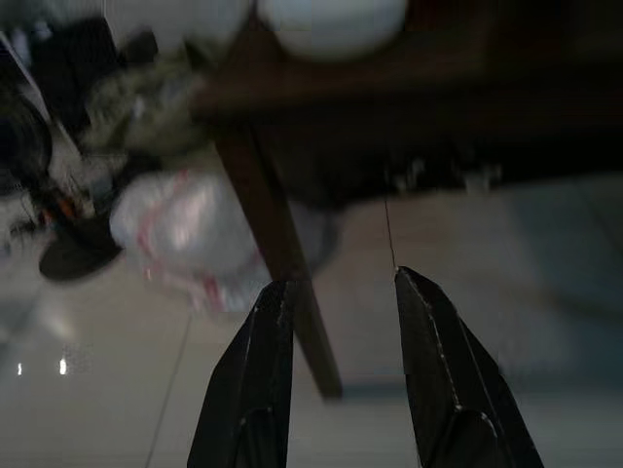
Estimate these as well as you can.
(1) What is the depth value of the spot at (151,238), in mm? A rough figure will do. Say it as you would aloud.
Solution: one thousand forty-nine millimetres
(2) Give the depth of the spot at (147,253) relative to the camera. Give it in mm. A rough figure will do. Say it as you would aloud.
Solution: one thousand ninety-three millimetres
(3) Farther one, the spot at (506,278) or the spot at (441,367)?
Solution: the spot at (506,278)
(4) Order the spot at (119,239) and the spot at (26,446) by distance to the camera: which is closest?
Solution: the spot at (26,446)
